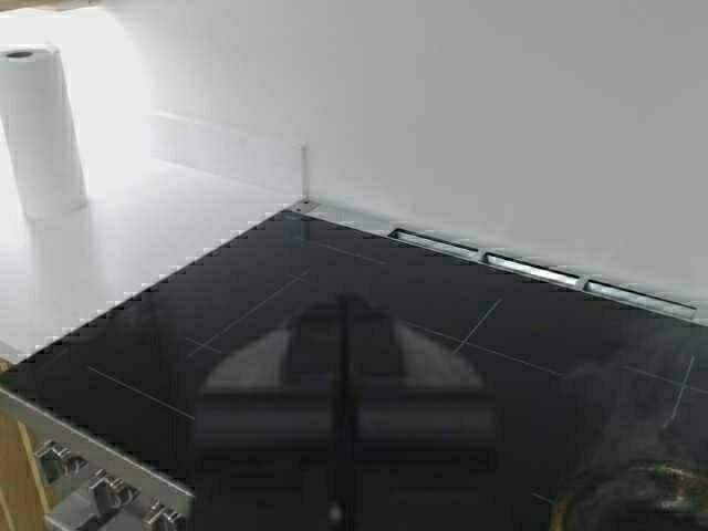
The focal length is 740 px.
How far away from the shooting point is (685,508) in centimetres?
63.1

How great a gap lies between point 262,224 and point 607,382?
0.557 metres

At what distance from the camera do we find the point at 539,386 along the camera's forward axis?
2.551 feet

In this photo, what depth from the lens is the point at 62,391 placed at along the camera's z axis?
766mm

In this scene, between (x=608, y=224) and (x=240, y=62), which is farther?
(x=240, y=62)

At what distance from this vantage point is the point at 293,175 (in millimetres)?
1175

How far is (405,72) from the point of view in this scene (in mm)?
1005

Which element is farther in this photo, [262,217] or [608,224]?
[262,217]

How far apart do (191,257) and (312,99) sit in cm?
30.2

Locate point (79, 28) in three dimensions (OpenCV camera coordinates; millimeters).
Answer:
(-485, -461, 1285)

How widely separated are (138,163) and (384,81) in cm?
53.1

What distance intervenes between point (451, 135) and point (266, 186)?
0.350 metres

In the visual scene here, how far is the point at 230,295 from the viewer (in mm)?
930

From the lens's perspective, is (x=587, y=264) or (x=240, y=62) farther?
(x=240, y=62)

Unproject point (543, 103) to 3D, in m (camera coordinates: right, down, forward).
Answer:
(0.236, -0.237, 0.926)

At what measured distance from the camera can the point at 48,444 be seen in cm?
82.1

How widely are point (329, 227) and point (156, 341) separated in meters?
0.355

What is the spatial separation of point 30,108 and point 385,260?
551 mm

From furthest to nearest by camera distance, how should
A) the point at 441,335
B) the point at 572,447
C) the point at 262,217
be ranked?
the point at 262,217, the point at 441,335, the point at 572,447

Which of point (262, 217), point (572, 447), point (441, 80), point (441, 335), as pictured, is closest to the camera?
point (572, 447)

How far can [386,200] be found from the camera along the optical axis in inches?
43.73

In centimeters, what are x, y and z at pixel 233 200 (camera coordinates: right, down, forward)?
(-19.7, -14.6, 118.6)

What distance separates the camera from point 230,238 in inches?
42.04
